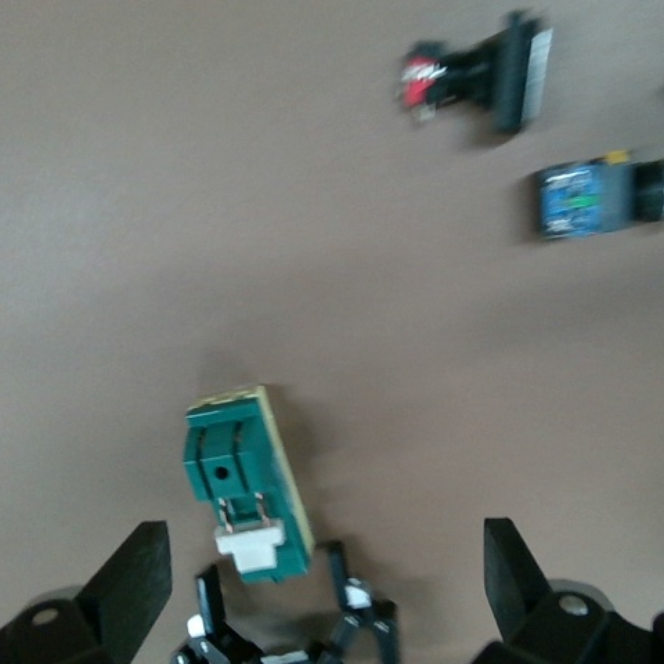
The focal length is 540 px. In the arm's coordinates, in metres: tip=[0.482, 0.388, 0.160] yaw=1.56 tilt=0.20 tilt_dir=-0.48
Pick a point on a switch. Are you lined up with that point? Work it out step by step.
Switch: pixel (242, 477)
Spot straight below the gripper: (366, 357)
Error right in the image ~ -0.065 m
Error up in the image ~ -0.057 m
Image right, in the arm's axes = (cos(yaw), sin(yaw)) = (cos(1.56), sin(1.56)) = (0.011, 1.000)
Image up, in the arm's axes = (-sin(yaw), cos(yaw)) = (-1.000, 0.011)
Move = error right * image right + error up * image up = -0.065 * (0.011, 1.000) + (-0.057) * (-1.000, 0.011) = (0.056, -0.066) m
Target = tip + move = (0.482, 0.388) + (0.056, -0.066) = (0.538, 0.322) m
Length of the move = sqrt(0.056**2 + (-0.066)**2) = 0.087 m
Lined up (within 0.02 m)? 0.087 >= 0.02, so no
